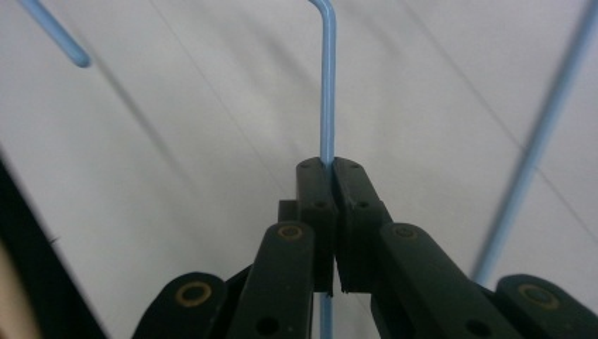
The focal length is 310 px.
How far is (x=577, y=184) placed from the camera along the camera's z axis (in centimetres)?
12.5

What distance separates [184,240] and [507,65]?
165 mm

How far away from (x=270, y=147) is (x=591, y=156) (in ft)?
0.44

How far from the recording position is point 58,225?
0.505ft

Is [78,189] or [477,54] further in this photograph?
[78,189]

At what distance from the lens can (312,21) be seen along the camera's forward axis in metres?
0.14

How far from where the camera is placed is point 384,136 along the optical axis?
0.14m

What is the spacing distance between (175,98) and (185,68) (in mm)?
15

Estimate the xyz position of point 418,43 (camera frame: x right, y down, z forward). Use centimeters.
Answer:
(5.3, -5.6, 13.6)

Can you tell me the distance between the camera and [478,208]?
0.425 ft

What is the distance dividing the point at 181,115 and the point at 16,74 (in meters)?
0.10

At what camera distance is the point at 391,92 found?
0.14 m

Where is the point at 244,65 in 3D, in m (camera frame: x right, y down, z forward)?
(-0.026, -0.049, 0.145)

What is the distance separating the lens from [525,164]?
0.419 ft

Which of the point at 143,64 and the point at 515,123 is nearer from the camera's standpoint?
the point at 515,123

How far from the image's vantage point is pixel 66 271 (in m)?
0.15

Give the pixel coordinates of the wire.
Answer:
(327,85)
